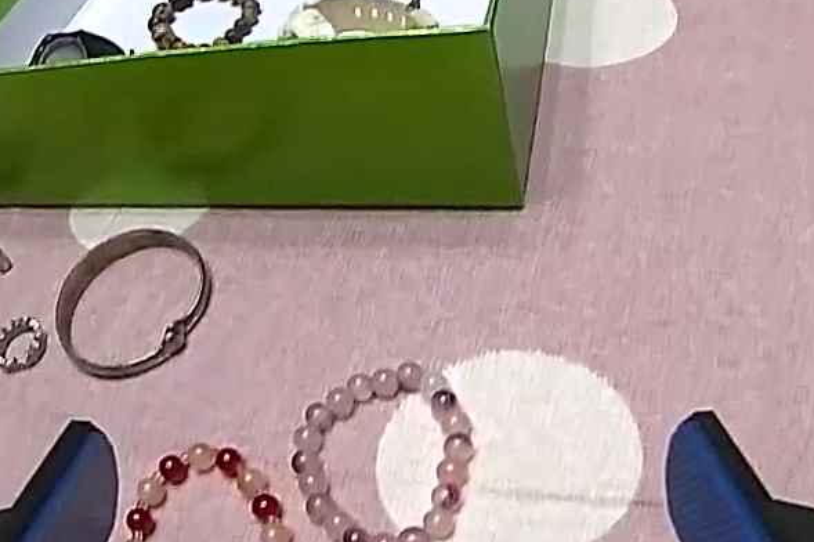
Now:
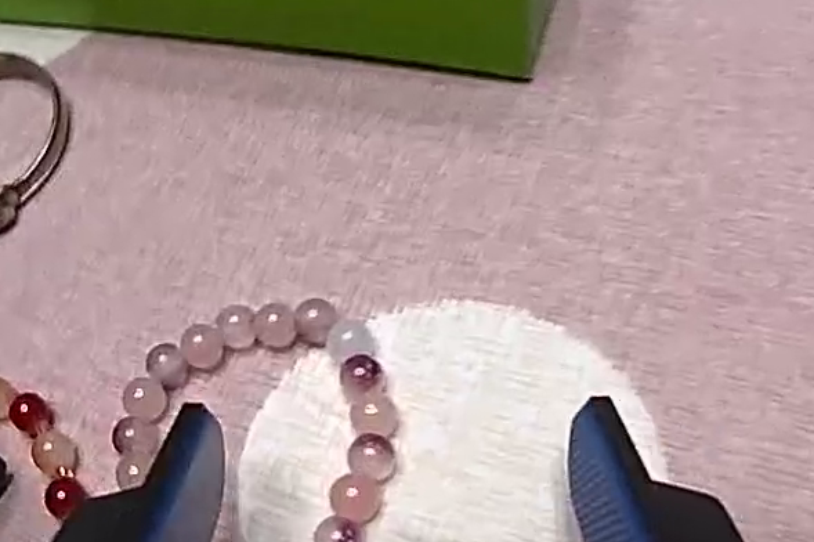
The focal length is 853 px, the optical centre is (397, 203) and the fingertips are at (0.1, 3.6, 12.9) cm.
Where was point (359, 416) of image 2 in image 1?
[446, 425]
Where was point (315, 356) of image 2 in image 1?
[412, 397]
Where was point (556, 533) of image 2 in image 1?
[581, 475]
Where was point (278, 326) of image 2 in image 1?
[387, 382]
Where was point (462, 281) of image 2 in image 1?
[496, 340]
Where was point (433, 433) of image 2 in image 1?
[493, 430]
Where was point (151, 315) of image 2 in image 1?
[299, 390]
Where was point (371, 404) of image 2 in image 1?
[453, 416]
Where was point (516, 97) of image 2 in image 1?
[514, 220]
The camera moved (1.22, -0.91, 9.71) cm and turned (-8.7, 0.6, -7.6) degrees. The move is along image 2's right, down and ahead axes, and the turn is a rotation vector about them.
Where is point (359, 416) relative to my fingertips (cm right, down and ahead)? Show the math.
Match in image 1: (446, 425)
Lens distortion: small
With the camera's turn undone = (446, 425) rotated by (8.7, -0.6, 7.6) degrees = (415, 295)
Shift in y = 295 − 416 = -121 px
Pixels from centre = 295 − 203 = 92 px
Depth = (focal length × move down − pixels from centre × move ahead) / shift = (853 × (-0.91) − 92 × 9.71) / (-121) = (-776.23 − 893.32) / (-121) = -1669.55 / (-121) = 13.8 cm
Right of the camera = (x − centre x) × depth / focal length = (359 − 397) × 13.8 / 853 = -0.6 cm
Down from the camera = (y − centre y) × depth / focal length = (416 − 203) × 13.8 / 853 = 3.4 cm
Offset = (right, down, depth) − fingertips = (-0.6, 3.4, 13.8) − (0.1, 3.6, 12.9) = (-0.7, -0.2, 0.9) cm
Between the fingers? maybe
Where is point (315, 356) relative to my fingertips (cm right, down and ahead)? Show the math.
Match in image 1: (412, 397)
Lens distortion: small
With the camera's turn undone = (412, 397) rotated by (8.7, -0.6, 7.6) degrees = (386, 264)
Shift in y = 264 − 356 = -92 px
Pixels from centre = 264 − 203 = 61 px
Depth = (focal length × move down − pixels from centre × move ahead) / shift = (853 × (-0.91) − 61 × 9.71) / (-92) = (-776.23 − 592.31) / (-92) = -1368.54 / (-92) = 14.9 cm
Right of the camera = (x − centre x) × depth / focal length = (315 − 397) × 14.9 / 853 = -1.4 cm
Down from the camera = (y − centre y) × depth / focal length = (356 − 203) × 14.9 / 853 = 2.7 cm
Offset = (right, down, depth) − fingertips = (-1.4, 2.7, 14.9) − (0.1, 3.6, 12.9) = (-1.5, -0.9, 2.0) cm
Between the fingers? no
